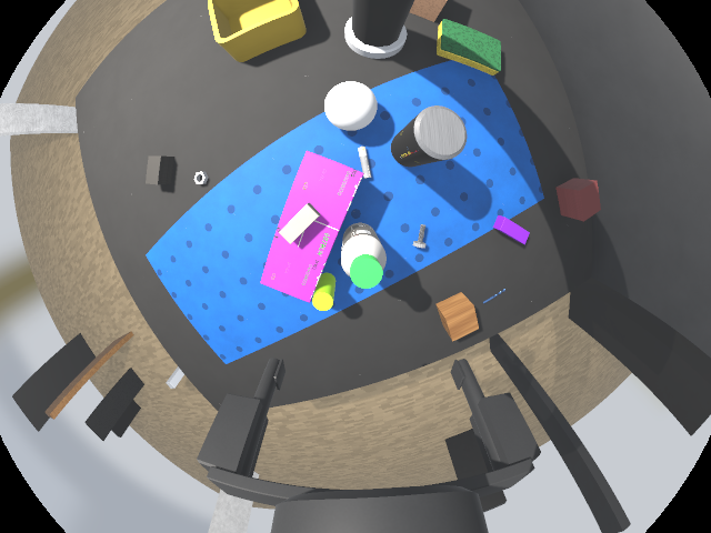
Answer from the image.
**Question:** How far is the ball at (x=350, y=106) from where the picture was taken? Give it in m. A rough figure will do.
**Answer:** The ball at (x=350, y=106) sits about 0.24 m away.

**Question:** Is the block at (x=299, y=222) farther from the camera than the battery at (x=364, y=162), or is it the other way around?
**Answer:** The farther one is the battery.

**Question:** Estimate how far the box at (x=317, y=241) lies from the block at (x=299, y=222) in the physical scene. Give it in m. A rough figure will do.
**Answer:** roughly 0.04 m

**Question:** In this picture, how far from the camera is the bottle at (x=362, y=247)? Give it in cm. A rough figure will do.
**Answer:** Around 24 cm.

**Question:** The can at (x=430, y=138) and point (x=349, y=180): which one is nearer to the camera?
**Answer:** the can at (x=430, y=138)

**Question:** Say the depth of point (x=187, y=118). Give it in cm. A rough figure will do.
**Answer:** The camera is 28 cm from point (x=187, y=118).

